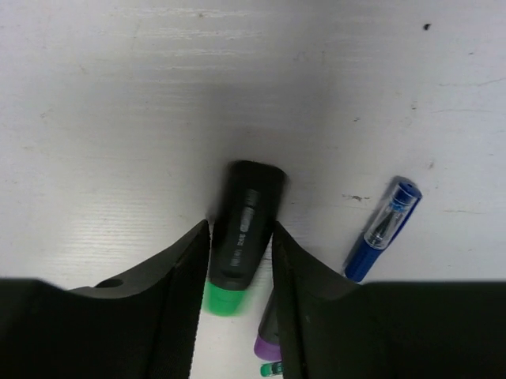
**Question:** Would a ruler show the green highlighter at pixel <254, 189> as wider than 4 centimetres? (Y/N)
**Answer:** N

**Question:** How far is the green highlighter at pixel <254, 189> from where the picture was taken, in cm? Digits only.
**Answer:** 12.3

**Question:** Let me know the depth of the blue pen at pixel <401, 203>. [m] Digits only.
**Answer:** 0.123

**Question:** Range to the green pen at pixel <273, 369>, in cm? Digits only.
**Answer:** 27.6

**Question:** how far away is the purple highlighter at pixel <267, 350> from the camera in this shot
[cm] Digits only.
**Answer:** 21.3

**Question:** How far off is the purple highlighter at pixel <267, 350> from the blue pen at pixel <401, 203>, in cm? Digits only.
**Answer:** 14.6

